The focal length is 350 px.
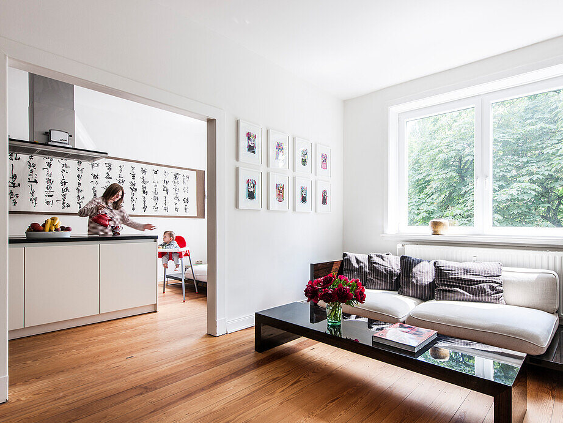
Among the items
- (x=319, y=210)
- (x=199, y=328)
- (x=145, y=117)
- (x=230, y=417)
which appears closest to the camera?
(x=230, y=417)

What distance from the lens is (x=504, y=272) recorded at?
117 inches

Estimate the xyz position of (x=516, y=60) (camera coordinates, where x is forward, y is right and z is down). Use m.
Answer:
(3.26, 2.28, -1.46)

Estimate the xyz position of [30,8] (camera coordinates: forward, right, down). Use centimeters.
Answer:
(222, -152, -123)

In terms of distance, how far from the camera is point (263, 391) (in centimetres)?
213

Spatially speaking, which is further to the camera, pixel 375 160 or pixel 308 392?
pixel 375 160

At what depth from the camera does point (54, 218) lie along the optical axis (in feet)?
12.2

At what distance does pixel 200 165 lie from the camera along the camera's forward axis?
6605 mm

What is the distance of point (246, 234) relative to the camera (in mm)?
3465

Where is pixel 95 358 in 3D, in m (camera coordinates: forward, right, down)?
(2.75, -1.43, 1.13)

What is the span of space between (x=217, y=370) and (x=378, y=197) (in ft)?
9.21

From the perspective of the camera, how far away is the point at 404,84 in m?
4.10

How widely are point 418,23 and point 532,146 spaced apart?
164 cm

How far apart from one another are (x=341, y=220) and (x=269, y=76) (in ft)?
6.75

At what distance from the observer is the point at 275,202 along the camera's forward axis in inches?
148

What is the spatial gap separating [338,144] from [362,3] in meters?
2.12

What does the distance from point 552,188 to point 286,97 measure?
9.26ft

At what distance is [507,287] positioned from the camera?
2.88m

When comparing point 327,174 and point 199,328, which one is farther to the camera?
point 327,174

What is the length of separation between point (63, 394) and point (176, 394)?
26.7 inches

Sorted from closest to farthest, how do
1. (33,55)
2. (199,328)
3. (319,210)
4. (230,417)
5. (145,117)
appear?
(230,417)
(33,55)
(199,328)
(319,210)
(145,117)

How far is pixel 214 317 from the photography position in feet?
10.5

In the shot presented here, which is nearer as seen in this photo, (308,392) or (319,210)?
(308,392)
